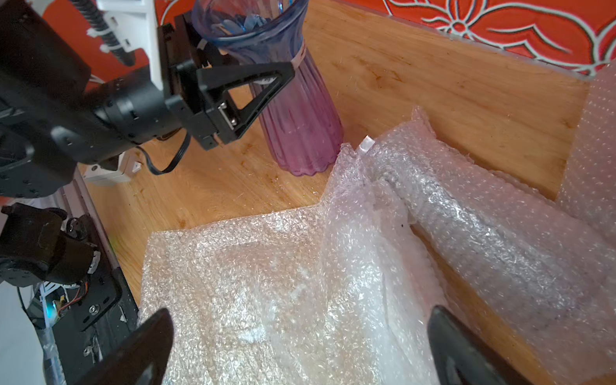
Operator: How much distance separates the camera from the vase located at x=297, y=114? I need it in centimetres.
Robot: 30.4cm.
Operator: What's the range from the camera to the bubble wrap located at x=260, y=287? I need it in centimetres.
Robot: It's 37.7cm away.
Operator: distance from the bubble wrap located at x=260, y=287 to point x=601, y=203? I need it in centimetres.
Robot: Approximately 38.2cm.
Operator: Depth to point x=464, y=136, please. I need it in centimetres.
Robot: Somewhere near 41.5cm.
